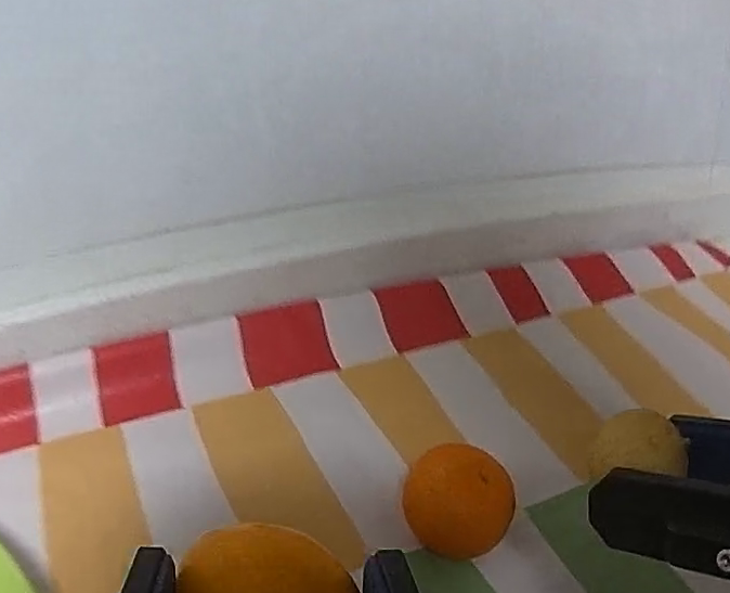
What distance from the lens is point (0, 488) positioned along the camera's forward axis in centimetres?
23.4

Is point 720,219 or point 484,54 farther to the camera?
point 720,219

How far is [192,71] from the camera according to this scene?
0.888ft

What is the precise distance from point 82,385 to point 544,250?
27.7 cm

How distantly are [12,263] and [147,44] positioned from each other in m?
0.114

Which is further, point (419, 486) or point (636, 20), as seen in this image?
point (636, 20)

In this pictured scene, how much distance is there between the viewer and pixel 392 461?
267 millimetres

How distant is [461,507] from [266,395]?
11.9 centimetres

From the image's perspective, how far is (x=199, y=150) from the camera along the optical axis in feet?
0.950

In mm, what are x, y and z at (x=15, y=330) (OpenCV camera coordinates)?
(-153, 11, 266)

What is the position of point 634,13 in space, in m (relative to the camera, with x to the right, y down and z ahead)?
(0.175, -0.184, 0.375)

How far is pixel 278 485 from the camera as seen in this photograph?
0.251m

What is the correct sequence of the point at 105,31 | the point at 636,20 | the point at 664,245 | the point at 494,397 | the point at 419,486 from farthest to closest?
the point at 664,245 > the point at 636,20 > the point at 494,397 > the point at 105,31 > the point at 419,486

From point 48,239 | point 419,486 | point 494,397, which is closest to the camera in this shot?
point 419,486

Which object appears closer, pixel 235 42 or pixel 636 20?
pixel 235 42

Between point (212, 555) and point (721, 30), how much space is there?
499 mm

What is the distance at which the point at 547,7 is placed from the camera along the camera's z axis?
1.126 ft

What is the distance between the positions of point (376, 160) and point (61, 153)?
15.6cm

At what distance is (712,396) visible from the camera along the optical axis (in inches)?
12.65

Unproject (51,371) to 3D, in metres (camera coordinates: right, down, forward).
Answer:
(-0.140, 0.031, 0.274)

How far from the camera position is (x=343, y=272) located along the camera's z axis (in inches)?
13.36

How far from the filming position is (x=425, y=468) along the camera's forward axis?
0.222 m

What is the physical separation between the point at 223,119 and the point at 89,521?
18.1 centimetres
